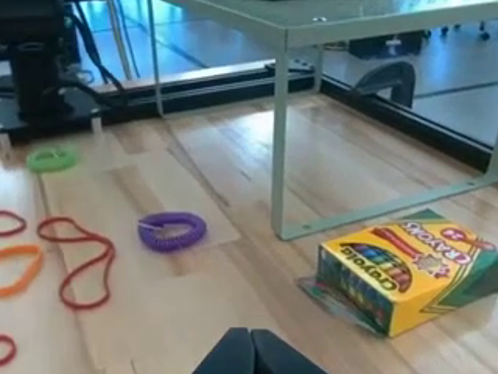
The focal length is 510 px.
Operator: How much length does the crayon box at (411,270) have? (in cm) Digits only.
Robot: 12
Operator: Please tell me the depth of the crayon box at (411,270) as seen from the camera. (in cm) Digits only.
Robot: 31
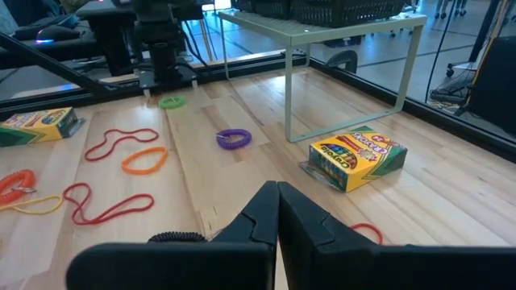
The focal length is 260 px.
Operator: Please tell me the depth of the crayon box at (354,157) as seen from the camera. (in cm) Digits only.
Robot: 31
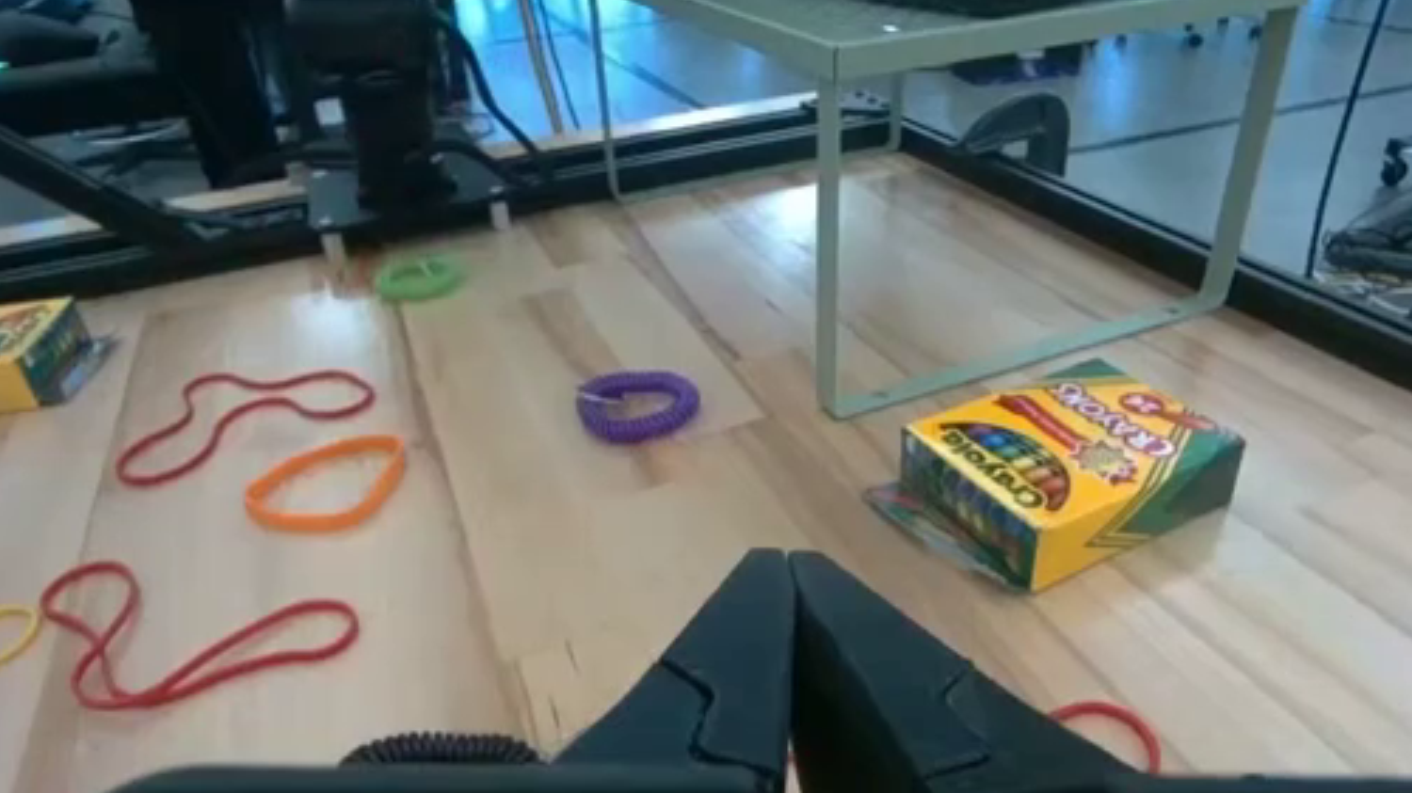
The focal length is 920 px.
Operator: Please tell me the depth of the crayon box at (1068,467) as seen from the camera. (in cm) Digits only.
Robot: 31
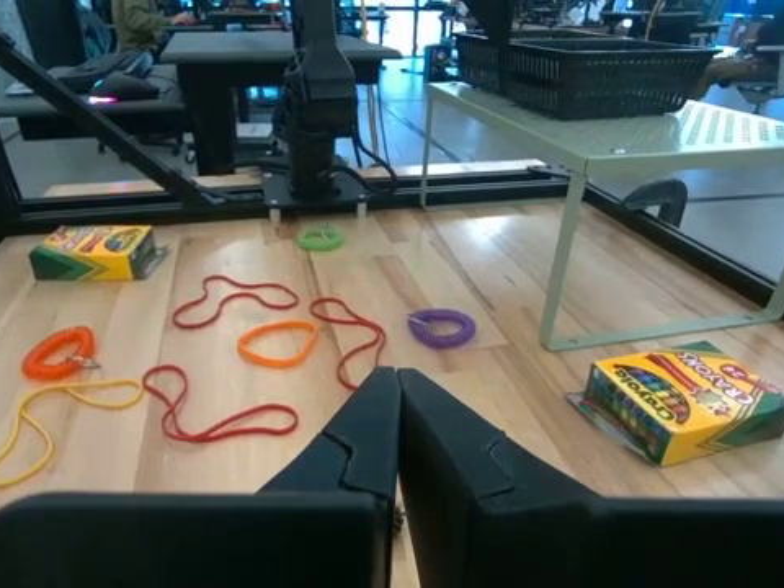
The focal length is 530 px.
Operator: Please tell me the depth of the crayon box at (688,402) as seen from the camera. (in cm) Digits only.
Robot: 33
